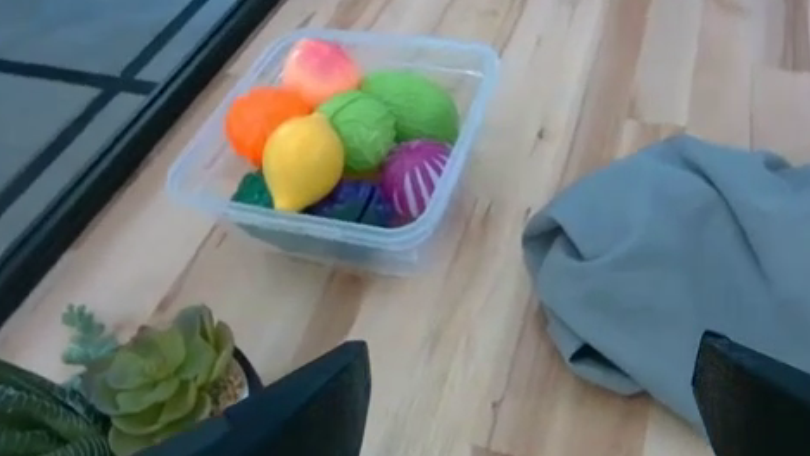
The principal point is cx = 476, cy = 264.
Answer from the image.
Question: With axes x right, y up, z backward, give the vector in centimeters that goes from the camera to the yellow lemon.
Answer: [-9.4, 6.3, -30.6]

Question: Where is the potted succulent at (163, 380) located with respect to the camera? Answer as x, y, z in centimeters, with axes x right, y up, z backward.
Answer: [-13.5, -5.0, -23.9]

